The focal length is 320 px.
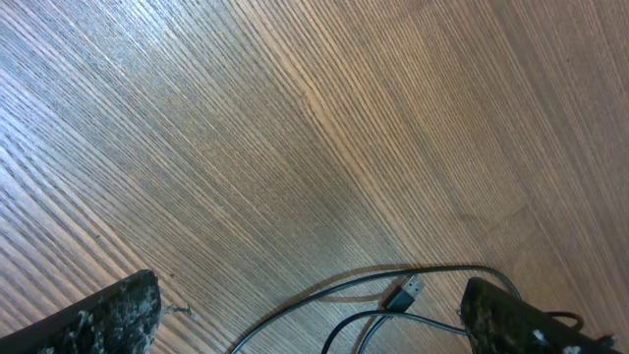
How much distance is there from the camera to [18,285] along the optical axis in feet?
0.54

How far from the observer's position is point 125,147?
6.44 inches

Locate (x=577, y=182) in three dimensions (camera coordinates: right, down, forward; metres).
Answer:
(0.208, 0.004, 0.250)

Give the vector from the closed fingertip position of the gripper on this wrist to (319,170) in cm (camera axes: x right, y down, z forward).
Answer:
(0.4, -3.8, 9.8)

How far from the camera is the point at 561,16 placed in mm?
213

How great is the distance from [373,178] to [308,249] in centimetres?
6.1

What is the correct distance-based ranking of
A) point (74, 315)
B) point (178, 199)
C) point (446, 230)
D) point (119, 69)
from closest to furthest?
point (74, 315) < point (119, 69) < point (178, 199) < point (446, 230)

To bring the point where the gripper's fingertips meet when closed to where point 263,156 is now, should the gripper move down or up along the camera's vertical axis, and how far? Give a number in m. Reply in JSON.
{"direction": "up", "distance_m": 0.046}

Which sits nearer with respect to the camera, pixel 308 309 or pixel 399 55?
pixel 399 55

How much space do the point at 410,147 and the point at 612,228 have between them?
0.22 m

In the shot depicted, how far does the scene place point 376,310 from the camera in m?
0.23

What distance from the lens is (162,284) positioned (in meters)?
0.18

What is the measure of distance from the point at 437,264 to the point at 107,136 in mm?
223

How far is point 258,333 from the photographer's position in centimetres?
20.7

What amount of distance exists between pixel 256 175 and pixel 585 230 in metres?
0.28

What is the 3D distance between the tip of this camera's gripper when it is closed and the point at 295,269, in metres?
0.11

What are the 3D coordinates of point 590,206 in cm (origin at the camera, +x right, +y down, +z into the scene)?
(22.6, 2.3, 25.9)

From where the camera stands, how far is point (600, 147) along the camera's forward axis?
0.815 ft

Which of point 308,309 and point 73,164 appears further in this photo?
point 308,309

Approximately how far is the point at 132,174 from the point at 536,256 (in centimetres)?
29.6

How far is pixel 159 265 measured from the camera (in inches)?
7.12

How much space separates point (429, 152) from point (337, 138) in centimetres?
6.5

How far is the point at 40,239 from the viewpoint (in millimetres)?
163

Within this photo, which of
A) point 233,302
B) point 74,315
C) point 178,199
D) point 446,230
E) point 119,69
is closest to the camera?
point 74,315

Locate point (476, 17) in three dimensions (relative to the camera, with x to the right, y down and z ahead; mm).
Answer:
(101, -101, 198)

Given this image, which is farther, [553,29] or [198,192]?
[553,29]

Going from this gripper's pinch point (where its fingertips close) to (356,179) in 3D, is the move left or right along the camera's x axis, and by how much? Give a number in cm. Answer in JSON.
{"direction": "right", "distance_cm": 2.7}
